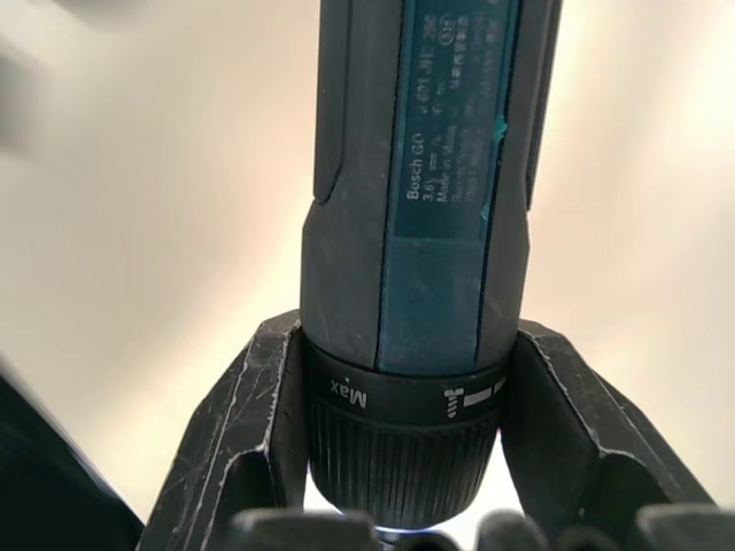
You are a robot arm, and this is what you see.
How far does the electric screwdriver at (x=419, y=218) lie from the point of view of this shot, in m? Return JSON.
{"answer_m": 0.063}

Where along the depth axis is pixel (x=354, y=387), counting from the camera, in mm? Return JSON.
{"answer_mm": 72}

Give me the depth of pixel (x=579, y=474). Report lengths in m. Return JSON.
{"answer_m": 0.061}

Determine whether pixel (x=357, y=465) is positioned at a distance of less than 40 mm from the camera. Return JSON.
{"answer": false}

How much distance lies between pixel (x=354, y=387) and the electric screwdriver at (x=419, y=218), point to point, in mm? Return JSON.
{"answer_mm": 29}

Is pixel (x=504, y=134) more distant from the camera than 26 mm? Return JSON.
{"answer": true}

